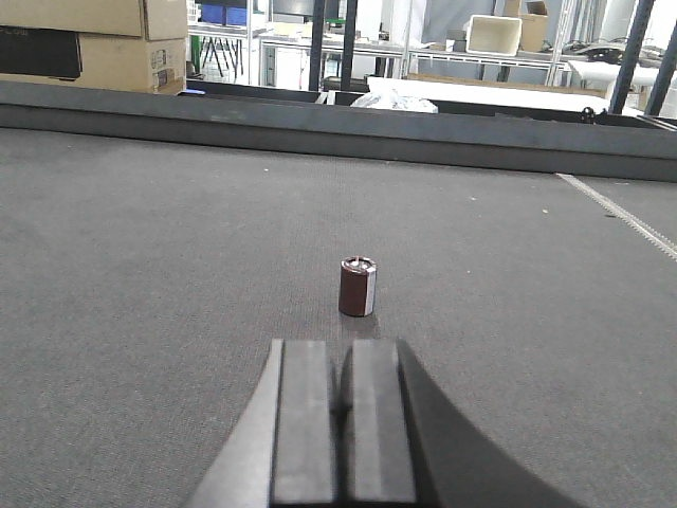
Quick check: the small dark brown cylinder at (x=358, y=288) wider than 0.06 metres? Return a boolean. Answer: false
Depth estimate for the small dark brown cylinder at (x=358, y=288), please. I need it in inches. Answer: Close to 16.2 inches.
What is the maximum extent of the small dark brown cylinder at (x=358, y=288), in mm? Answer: Best guess, 49 millimetres.
